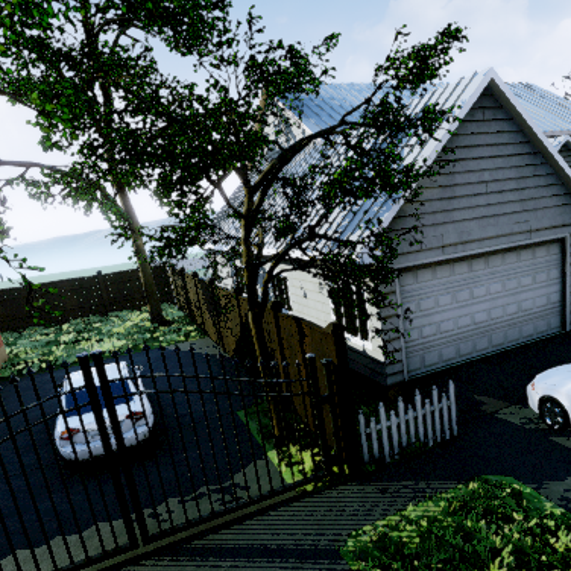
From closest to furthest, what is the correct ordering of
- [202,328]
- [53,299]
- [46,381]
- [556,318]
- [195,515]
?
[195,515] < [556,318] < [46,381] < [202,328] < [53,299]

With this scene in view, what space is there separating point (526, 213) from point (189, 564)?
392 inches

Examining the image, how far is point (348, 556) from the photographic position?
5.98 meters

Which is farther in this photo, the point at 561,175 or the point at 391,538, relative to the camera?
the point at 561,175

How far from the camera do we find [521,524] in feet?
19.2

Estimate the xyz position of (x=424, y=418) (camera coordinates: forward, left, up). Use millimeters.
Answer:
(9184, -2797, -2660)

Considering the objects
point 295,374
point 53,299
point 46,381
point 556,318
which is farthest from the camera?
point 53,299

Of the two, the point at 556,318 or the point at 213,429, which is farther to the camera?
the point at 556,318

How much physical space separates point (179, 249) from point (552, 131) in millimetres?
18132

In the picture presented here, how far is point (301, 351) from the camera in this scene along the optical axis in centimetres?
929

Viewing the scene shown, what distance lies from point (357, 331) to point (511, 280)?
12.9ft

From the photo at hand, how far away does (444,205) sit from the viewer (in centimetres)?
1019

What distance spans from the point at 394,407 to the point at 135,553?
5.56 metres

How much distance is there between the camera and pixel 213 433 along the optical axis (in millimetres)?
10321

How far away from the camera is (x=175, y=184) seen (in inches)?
310

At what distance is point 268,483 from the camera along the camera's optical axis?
8.07m

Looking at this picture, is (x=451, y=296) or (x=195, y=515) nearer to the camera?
(x=195, y=515)

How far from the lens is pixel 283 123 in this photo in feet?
69.7

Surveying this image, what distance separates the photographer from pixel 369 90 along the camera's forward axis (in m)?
22.7

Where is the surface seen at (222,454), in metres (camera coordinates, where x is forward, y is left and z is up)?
(9.30, 1.16, -3.29)

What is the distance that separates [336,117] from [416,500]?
1589 centimetres

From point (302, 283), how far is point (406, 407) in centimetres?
524

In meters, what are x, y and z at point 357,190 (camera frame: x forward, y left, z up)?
(6.37, -0.97, 1.20)
